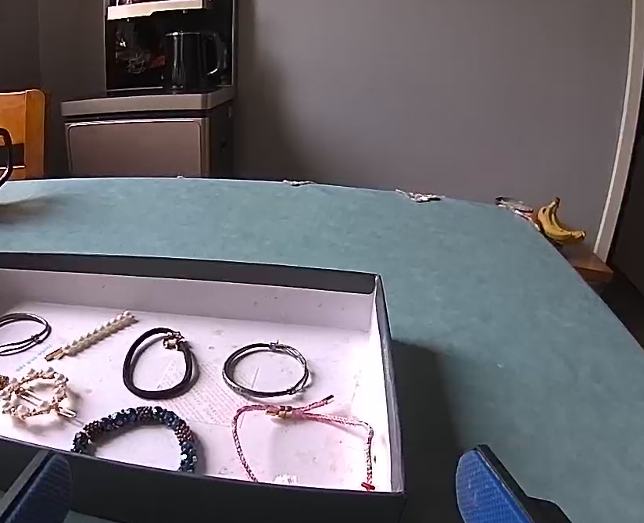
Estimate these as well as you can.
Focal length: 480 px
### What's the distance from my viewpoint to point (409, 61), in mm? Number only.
1365

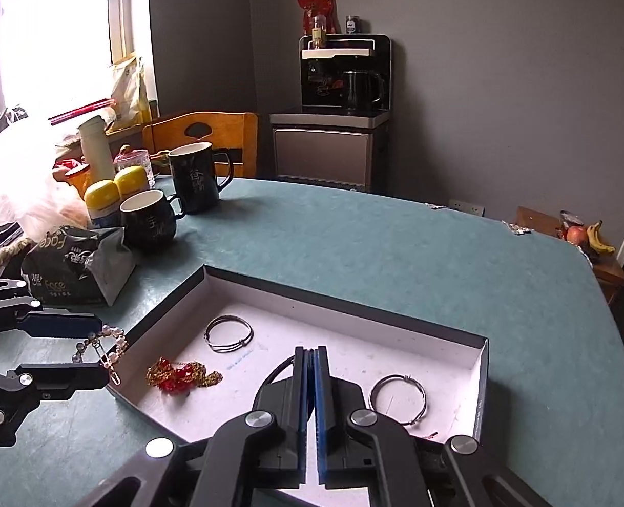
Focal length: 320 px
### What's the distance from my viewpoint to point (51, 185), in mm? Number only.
359

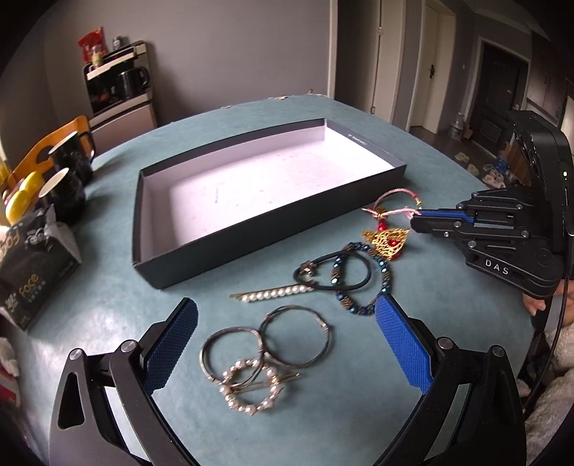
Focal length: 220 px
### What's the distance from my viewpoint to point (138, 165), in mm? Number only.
335

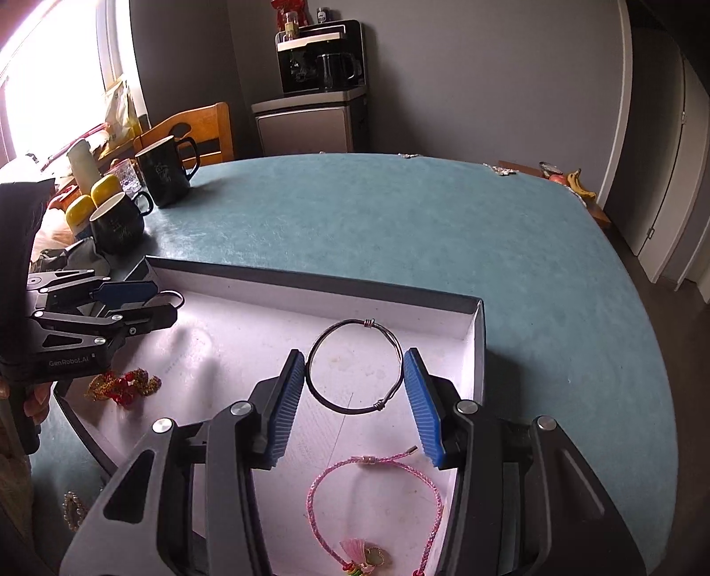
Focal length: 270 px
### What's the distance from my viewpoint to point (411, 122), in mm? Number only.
1081

